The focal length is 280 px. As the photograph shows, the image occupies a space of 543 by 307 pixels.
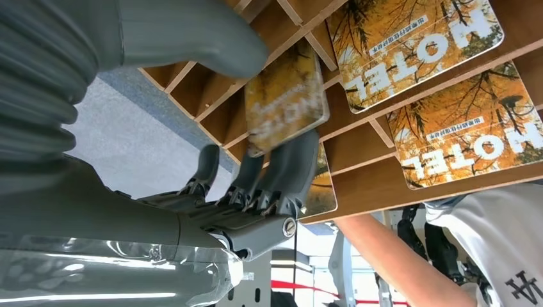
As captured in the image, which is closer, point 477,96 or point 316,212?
point 477,96

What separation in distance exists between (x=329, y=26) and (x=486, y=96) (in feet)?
0.263

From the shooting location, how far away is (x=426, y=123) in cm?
14.1

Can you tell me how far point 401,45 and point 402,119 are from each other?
0.046 metres

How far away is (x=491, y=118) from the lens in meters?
0.122

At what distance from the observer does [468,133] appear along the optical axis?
0.127 m

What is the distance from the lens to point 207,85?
0.186 metres

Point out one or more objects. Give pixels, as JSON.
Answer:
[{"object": "rack", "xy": [365, 181]}]

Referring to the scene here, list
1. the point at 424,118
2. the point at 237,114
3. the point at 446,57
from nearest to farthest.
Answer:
the point at 446,57
the point at 424,118
the point at 237,114

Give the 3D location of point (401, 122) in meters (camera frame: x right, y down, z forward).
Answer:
(0.071, -0.019, 0.150)

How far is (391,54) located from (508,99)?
55mm

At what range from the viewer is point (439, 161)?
5.30 inches

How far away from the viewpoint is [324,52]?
0.132 metres

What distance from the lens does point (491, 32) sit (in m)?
0.094

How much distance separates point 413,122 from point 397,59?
44 millimetres

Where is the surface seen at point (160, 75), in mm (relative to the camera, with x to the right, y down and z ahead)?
(-67, -50, 167)

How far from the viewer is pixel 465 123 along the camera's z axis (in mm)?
129

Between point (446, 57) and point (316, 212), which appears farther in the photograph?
point (316, 212)
